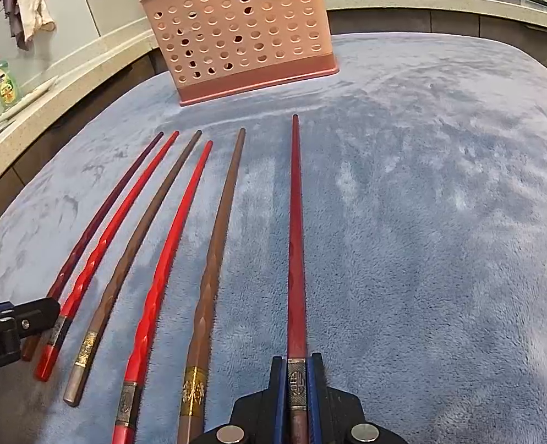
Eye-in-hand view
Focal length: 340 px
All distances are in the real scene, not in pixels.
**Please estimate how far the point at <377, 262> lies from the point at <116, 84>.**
About 727 millimetres.

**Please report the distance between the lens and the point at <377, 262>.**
About 142 millimetres.

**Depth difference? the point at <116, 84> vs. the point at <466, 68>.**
About 352 millimetres.

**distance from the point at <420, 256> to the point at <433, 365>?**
About 51 millimetres.

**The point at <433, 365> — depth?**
About 102 millimetres.

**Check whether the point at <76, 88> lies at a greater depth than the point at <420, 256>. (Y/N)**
Y.

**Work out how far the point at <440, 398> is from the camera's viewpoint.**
About 93 millimetres.

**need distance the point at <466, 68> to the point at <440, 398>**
About 351 millimetres.

